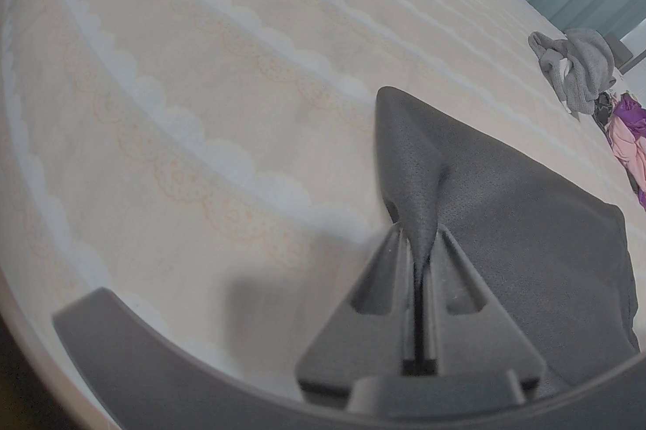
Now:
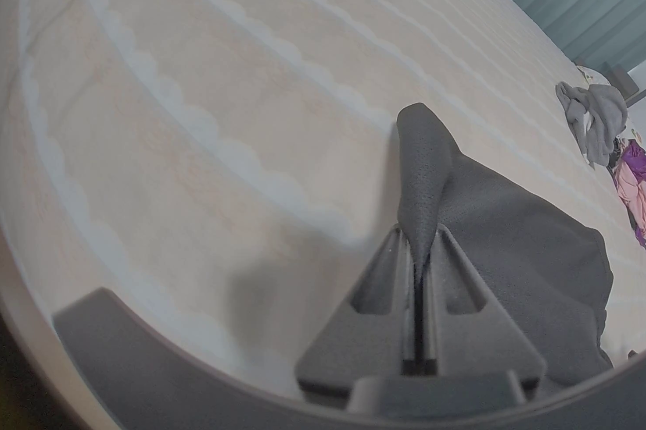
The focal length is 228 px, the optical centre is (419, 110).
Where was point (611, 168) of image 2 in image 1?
[602, 124]
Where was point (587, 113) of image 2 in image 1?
[565, 59]
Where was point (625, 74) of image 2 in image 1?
[618, 42]
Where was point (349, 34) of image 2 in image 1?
out of view
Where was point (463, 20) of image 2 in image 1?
out of view
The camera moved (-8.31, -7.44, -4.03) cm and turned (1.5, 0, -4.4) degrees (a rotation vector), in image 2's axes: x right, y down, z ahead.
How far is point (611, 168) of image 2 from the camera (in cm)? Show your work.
In image 1: (602, 124)
Lens distortion: too large to triangulate
Depth by eye: about 48.8 cm
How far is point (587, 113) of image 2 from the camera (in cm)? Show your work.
In image 1: (565, 59)
Lens distortion: too large to triangulate
Depth by eye: about 43.7 cm
